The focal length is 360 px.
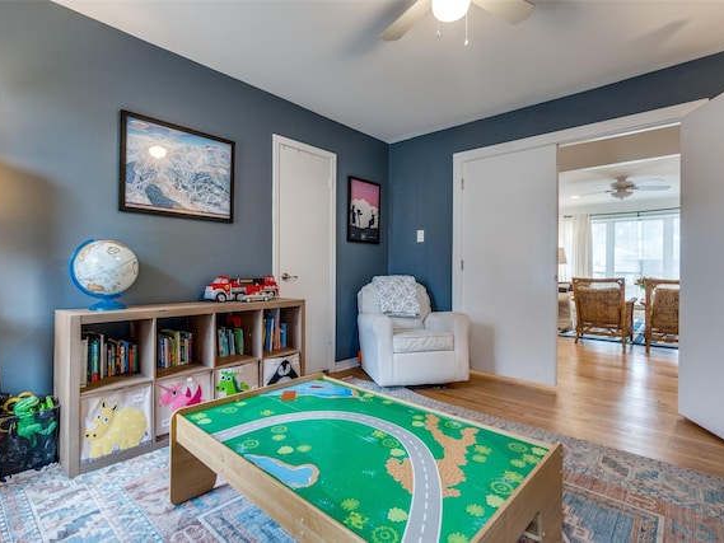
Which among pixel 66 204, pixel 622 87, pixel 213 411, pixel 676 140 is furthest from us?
pixel 676 140

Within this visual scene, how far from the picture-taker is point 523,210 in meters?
3.23

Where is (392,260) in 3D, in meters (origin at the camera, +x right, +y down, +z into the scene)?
(0.34, -0.13, 4.07)

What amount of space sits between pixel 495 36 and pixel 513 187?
138 cm

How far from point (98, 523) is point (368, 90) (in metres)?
3.02

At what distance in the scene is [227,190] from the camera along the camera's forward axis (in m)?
2.61

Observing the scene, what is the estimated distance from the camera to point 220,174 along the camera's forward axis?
257 cm

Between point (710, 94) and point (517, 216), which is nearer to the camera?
point (710, 94)

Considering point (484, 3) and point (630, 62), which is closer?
point (484, 3)

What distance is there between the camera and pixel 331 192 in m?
3.41

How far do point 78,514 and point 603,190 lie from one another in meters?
7.78

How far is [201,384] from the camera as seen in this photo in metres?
2.10

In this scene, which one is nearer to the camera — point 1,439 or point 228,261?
point 1,439

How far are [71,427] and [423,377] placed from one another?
2.20 meters

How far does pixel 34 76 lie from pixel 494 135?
3299 mm

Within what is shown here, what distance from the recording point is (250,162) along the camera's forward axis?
2.77 meters

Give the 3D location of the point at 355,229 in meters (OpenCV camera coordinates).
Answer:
(-0.07, -0.42, 3.66)

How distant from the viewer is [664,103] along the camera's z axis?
2.58 meters

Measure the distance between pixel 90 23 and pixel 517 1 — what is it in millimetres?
2247

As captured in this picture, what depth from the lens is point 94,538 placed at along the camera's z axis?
127 centimetres

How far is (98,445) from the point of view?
171 centimetres

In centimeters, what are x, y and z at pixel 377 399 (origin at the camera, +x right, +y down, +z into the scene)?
(7, 58, 165)

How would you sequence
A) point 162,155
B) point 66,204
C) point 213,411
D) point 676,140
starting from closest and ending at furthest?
point 213,411 < point 66,204 < point 162,155 < point 676,140
